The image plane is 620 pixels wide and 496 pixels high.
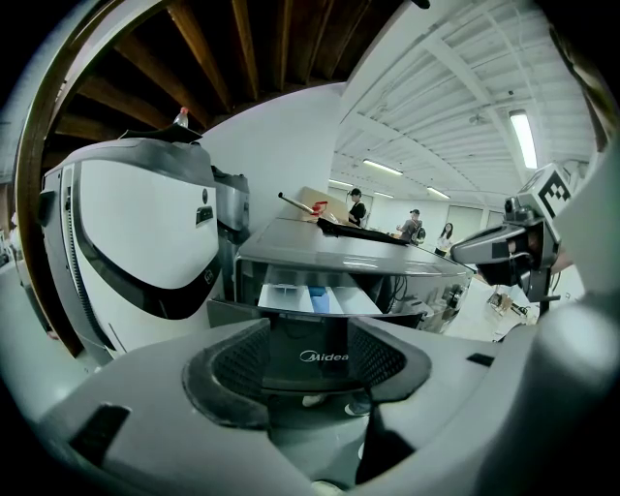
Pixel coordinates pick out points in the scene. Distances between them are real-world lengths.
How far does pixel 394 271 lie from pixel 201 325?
568 mm

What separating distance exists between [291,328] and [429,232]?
5559 mm

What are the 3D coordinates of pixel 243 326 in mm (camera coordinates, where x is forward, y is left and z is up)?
(69, 36, -43)

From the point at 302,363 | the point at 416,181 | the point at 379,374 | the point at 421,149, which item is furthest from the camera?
the point at 416,181

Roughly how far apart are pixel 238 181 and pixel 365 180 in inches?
165.65

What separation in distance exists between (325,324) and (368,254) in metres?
0.203

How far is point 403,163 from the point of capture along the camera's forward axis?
287.1cm

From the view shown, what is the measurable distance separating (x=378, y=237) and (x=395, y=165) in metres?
3.769

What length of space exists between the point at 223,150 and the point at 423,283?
1.695 meters

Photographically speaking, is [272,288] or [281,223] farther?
[281,223]

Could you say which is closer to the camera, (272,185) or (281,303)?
(281,303)

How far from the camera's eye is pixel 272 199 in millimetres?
1417

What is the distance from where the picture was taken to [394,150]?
2.477 meters

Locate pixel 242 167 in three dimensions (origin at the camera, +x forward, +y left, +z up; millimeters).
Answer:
(1230, 657, 777)

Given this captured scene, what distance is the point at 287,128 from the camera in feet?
3.955

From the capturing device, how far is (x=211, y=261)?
0.530 metres

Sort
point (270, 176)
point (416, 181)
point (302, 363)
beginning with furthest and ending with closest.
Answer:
1. point (416, 181)
2. point (270, 176)
3. point (302, 363)

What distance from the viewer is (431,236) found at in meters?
3.962

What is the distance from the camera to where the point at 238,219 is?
3.182 feet

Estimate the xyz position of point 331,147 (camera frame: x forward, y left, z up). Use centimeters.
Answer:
(141.8, -22.9, 110.2)

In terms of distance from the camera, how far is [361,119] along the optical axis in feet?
5.944

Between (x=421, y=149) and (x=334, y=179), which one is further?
(x=334, y=179)

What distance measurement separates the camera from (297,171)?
55.01 inches
